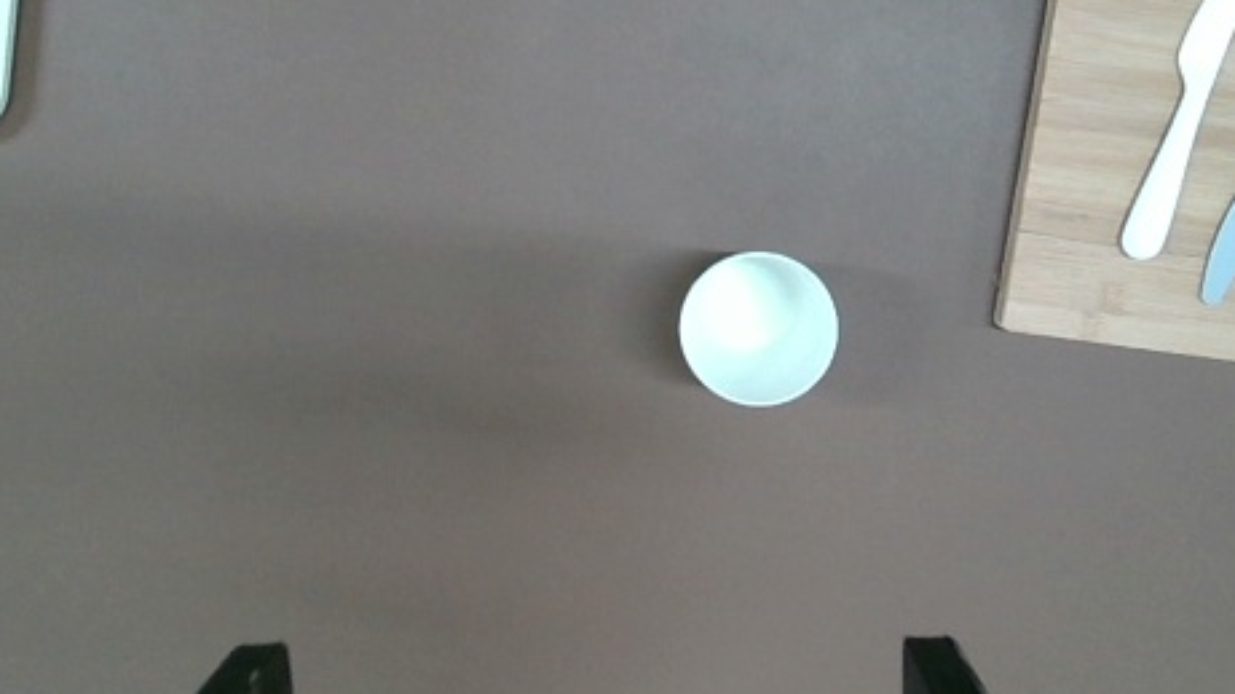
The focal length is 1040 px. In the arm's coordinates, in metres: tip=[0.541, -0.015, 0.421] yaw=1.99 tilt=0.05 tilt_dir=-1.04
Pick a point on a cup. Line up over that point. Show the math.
Cup: pixel (756, 325)
Going straight down, the gripper lands at: (672, 291)
Offset right in the picture ~ 0.046 m
Offset up in the picture ~ -0.016 m
Picture right, in the arm's axes = (cos(yaw), sin(yaw)) = (cos(1.99), sin(1.99)) = (-0.407, 0.913)
Picture up, in the arm's axes = (-sin(yaw), cos(yaw)) = (-0.913, -0.407)
Move = offset right * picture right + offset up * picture up = 0.046 * (-0.407, 0.913) + (-0.016) * (-0.913, -0.407) = (-0.004, 0.049) m
Goal = tip + move = (0.541, -0.015) + (-0.004, 0.049) = (0.537, 0.034) m
Distance to move = sqrt((-0.004)**2 + 0.049**2) = 0.049 m
Lined up already (within 0.02 m)? 0.049 >= 0.02, so no
